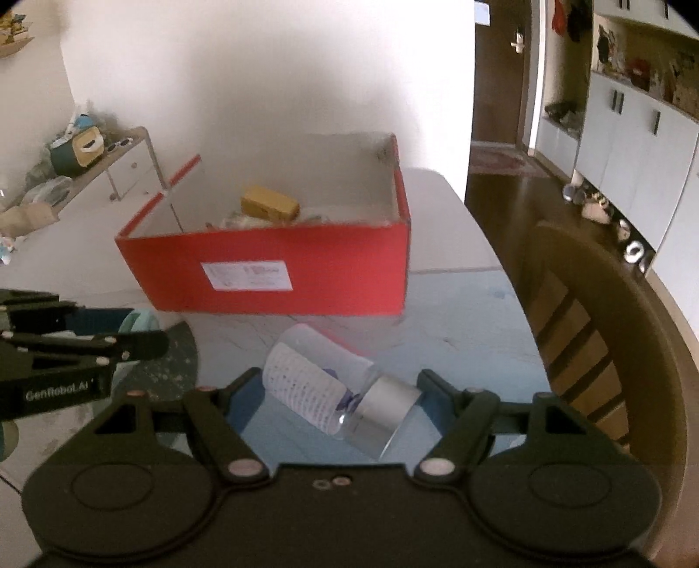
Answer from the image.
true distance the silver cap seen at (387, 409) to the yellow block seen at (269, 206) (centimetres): 32.8
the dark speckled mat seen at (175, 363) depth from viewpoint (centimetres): 28.2
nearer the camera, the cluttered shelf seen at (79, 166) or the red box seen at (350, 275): red box
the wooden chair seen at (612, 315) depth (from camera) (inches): 11.1
